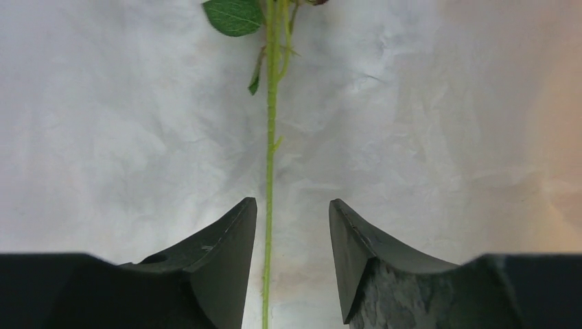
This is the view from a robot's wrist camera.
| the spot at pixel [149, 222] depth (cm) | 24.5 |
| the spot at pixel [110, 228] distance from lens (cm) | 24.5 |
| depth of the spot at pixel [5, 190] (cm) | 23.7 |
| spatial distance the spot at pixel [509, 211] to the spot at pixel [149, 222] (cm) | 30.4 |
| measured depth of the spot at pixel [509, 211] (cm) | 25.1 |
